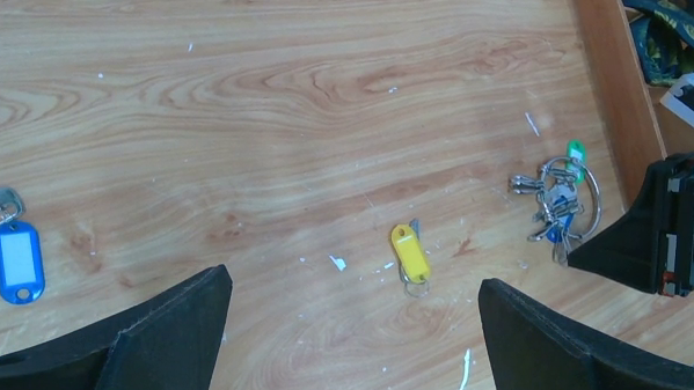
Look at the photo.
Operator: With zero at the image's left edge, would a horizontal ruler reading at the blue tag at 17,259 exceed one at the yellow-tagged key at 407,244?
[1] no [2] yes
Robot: [1] no
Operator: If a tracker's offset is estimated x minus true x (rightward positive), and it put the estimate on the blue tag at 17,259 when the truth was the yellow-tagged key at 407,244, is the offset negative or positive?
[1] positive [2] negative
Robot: [2] negative
